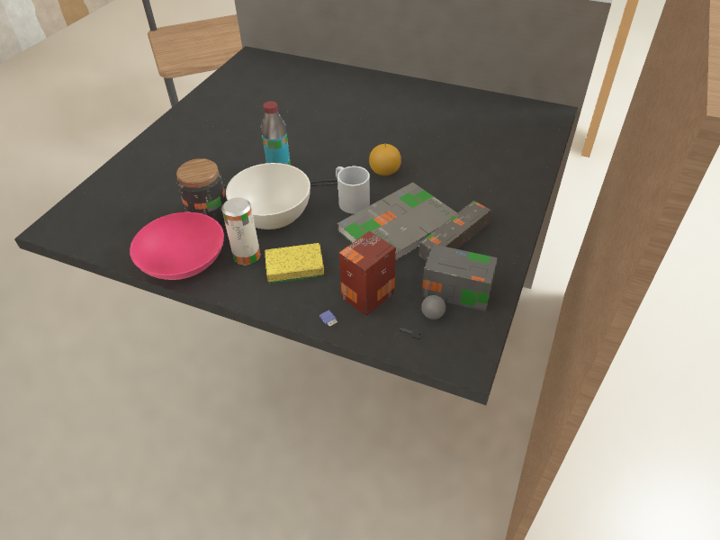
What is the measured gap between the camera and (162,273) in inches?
44.88

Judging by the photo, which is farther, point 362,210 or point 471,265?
point 362,210

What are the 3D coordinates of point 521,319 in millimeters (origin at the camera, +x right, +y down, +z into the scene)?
(535, 165, 1951)

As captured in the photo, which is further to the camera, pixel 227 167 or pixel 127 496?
pixel 127 496

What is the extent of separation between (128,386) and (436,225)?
3.744ft

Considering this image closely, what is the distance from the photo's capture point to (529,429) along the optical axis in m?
1.67

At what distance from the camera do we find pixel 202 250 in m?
1.19

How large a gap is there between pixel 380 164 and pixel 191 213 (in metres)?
0.42

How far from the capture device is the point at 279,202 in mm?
1284

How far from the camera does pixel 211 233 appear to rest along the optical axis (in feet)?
3.90

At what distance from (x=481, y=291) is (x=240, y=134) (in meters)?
0.78

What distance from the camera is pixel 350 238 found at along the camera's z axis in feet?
3.94

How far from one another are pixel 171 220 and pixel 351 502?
865 millimetres

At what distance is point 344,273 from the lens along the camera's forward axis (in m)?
1.04

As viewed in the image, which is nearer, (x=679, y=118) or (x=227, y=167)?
(x=679, y=118)

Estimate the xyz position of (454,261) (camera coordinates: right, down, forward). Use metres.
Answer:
(0.169, -0.015, 1.052)

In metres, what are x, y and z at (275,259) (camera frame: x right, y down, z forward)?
(-0.161, -0.020, 1.130)

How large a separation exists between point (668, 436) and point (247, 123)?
143.5 cm

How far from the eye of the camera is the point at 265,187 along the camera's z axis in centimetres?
128.7

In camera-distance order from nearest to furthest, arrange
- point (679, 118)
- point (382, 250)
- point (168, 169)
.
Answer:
point (679, 118) → point (382, 250) → point (168, 169)

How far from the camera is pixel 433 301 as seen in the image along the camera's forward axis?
1030 mm

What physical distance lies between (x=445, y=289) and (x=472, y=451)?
0.76 metres

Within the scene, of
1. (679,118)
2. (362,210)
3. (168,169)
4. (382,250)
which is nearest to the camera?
(679,118)
